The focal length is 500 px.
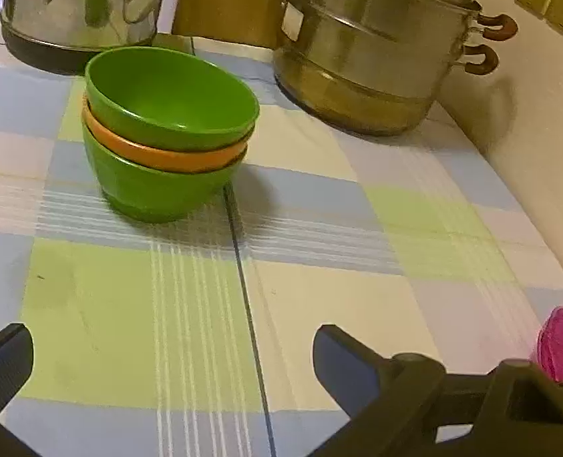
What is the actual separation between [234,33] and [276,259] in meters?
0.51

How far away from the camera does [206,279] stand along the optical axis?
415 mm

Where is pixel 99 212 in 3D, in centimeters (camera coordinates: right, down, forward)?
(-16.2, -1.4, 42.6)

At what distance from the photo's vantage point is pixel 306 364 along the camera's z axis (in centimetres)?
38.1

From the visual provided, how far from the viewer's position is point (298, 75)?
26.32 inches

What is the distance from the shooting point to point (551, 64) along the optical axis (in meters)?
0.66

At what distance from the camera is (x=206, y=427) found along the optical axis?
0.32 m

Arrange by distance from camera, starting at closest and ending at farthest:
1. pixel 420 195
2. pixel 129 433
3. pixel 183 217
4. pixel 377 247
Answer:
pixel 129 433 < pixel 183 217 < pixel 377 247 < pixel 420 195

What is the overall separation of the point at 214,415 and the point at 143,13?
0.48 m

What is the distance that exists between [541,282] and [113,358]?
0.52 meters

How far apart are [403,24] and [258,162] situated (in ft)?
0.85

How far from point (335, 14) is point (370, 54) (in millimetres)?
67

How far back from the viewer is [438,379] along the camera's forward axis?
0.306 ft

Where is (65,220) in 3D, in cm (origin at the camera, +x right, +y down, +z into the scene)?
(-18.6, -0.6, 40.4)

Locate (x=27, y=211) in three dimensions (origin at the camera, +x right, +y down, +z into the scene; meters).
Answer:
(-0.220, -0.014, 0.396)

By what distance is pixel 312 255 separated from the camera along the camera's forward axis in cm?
47.9

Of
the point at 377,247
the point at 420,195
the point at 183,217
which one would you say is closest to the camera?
the point at 183,217

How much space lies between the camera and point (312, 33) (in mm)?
623

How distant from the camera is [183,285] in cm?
40.1

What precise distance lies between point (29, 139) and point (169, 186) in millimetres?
194

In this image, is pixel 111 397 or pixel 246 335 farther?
pixel 246 335

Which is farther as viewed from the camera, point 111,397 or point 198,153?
point 198,153

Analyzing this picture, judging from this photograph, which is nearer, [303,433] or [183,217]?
[303,433]
